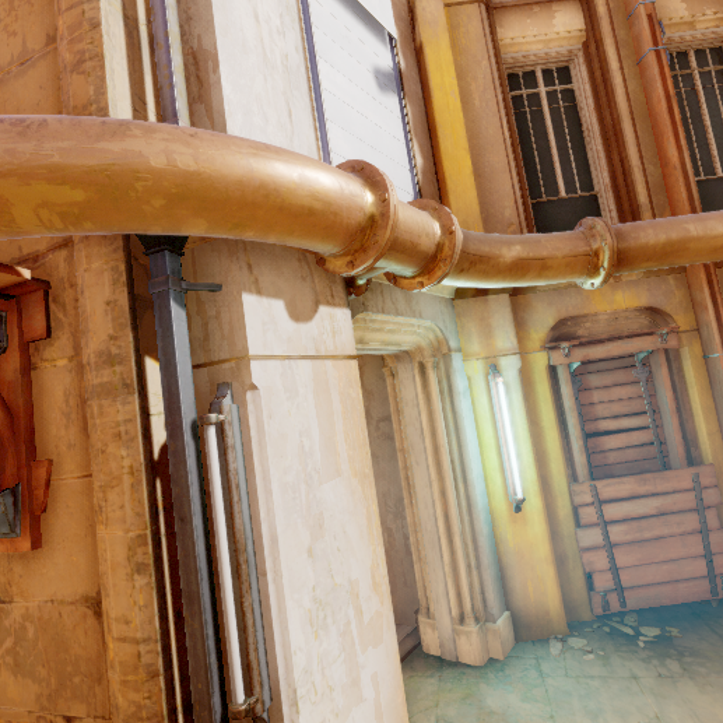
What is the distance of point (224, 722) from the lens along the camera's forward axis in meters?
2.20

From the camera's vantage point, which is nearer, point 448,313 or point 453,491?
point 453,491

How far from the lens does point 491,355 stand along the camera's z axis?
208 inches

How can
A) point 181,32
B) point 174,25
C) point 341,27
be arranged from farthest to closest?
point 341,27, point 181,32, point 174,25

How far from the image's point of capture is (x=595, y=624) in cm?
509

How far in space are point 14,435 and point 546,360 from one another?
5229 mm

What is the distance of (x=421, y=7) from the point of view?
230 inches

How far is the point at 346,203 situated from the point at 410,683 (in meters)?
4.56

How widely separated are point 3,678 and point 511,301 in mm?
5638

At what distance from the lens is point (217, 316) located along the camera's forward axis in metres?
2.60

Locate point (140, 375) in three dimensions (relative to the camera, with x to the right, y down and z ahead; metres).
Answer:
(-1.21, 0.08, 2.42)

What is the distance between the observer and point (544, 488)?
5.35 meters

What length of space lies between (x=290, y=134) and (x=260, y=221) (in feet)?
4.57

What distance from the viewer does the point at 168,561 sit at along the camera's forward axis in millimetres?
2410

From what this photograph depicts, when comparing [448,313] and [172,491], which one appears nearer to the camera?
[172,491]

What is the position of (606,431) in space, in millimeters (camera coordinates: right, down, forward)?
(3120, 897, 5818)

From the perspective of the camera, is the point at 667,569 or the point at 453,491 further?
the point at 667,569

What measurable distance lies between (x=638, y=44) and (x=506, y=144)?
7.09 feet

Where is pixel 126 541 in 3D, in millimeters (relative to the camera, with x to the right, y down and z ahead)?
(-1209, 928, 2258)

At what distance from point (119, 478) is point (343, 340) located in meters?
1.65

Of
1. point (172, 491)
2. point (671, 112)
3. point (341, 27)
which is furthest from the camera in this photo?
point (671, 112)

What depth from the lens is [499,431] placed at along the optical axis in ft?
16.8

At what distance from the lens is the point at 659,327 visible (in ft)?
19.0
